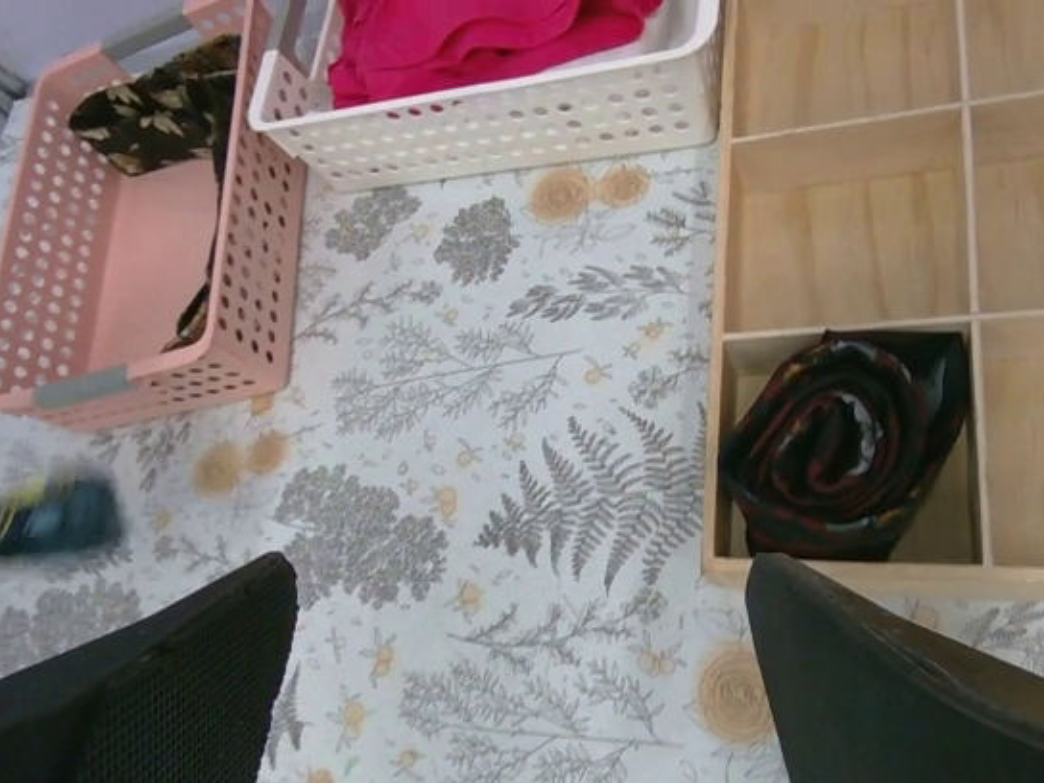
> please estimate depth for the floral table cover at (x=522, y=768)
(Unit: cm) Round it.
42
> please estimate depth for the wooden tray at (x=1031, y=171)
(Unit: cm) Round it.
41
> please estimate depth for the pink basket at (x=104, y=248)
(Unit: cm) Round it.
66
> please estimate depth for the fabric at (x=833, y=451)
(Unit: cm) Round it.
34
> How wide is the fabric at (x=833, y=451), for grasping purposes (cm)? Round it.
10
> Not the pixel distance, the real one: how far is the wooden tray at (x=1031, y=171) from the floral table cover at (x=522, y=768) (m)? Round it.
0.39
